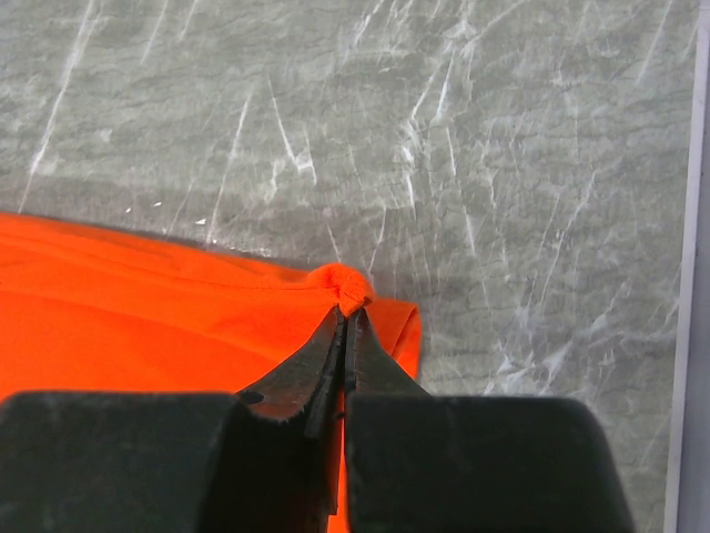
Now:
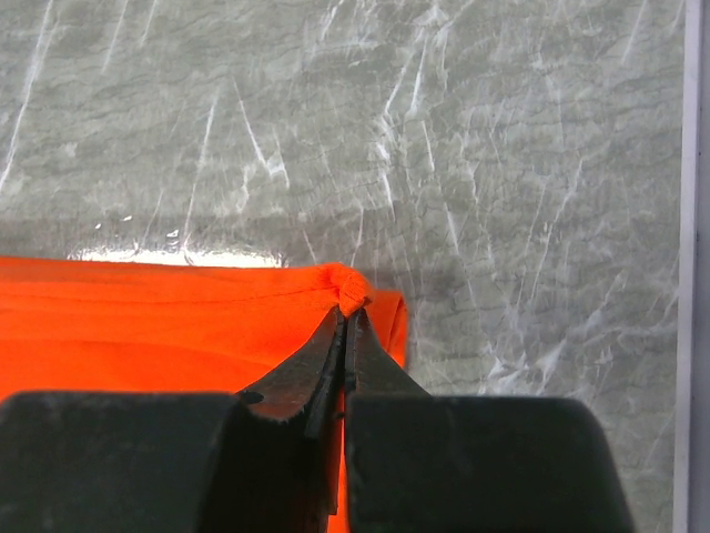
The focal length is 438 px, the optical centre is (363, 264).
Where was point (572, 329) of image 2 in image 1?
[579, 331]
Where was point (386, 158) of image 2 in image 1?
[410, 160]
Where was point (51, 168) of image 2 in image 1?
[85, 152]
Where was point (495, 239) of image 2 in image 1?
[509, 243]
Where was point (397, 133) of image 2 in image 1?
[422, 138]
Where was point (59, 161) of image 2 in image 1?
[93, 146]
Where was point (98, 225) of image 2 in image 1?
[128, 210]
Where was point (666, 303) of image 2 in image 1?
[667, 312]
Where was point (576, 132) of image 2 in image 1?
[590, 147]
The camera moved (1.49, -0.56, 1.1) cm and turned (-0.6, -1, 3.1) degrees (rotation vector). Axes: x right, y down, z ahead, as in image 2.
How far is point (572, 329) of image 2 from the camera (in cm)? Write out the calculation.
Same point in image 1: (579, 331)
Lens distortion: small
Corrected for the turn = (579, 331) rotated by (0.6, 1, -3.1) degrees = (591, 315)
Parallax in x = 591 - 572 = 19 px
Pixels from centre = 591 - 363 = 228 px
Depth = (focal length · move right - pixels from centre · move ahead) / parallax = (438 · 1.49 - 228 · 1.1) / 19 = (652.62 - 250.8) / 19 = 401.82 / 19 = 21.1 cm
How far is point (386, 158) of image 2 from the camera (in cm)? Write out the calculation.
Same point in image 1: (410, 160)
Lens distortion: small
Corrected for the turn = (410, 160) rotated by (0.6, 1, -3.1) degrees = (412, 152)
Parallax in x = 412 - 386 = 26 px
Pixels from centre = 412 - 363 = 49 px
Depth = (focal length · move right - pixels from centre · move ahead) / parallax = (438 · 1.49 - 49 · 1.1) / 26 = (652.62 - 53.9) / 26 = 598.72 / 26 = 23.0 cm
